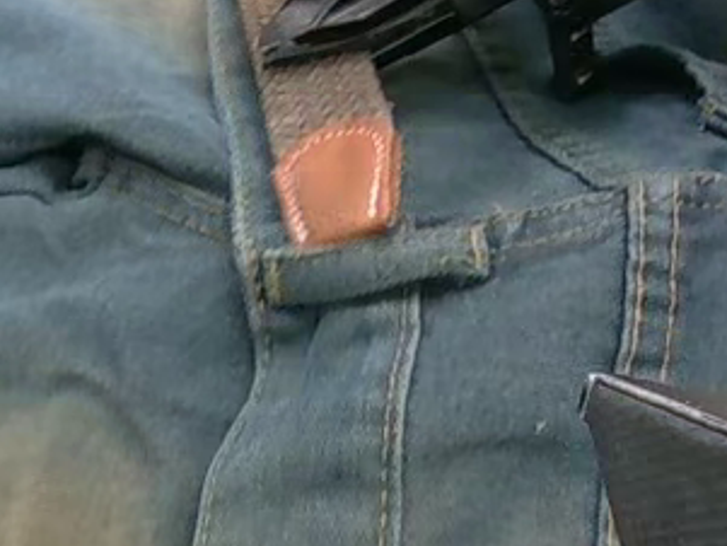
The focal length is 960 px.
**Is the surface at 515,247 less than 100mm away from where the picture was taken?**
no

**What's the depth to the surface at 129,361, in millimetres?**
225mm

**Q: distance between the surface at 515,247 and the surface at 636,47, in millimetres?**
78mm

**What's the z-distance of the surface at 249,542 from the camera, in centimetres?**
18.9cm

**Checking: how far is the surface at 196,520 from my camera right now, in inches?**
7.8in

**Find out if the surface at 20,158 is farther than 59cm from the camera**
no

